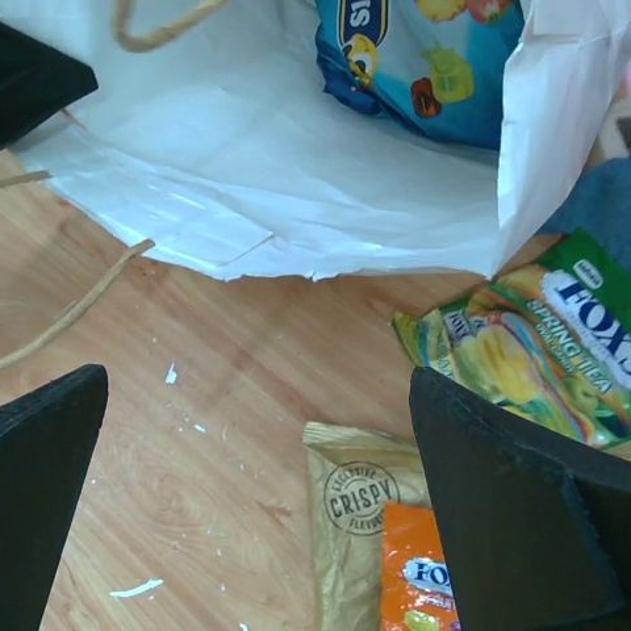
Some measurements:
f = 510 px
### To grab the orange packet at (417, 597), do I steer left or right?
Right for the orange packet at (417, 597).

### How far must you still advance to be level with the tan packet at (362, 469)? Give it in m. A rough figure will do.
0.05 m more.

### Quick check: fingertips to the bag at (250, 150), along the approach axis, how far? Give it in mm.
That'd be 210 mm.

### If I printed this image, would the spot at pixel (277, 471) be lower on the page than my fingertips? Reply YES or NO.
YES.

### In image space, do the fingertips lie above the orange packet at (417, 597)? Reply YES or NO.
YES.

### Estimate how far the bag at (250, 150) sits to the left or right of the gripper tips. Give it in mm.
Close to 11 mm left.

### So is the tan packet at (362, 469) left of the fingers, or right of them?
Right for the tan packet at (362, 469).

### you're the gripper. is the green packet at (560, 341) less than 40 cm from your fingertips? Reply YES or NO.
YES

